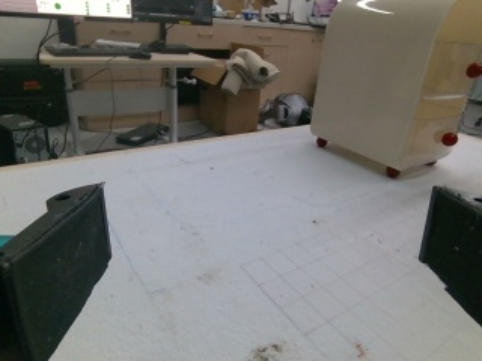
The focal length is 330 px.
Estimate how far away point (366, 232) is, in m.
0.307
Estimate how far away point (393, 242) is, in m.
0.294
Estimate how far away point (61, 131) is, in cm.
223.6
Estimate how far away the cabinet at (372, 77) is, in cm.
41.5
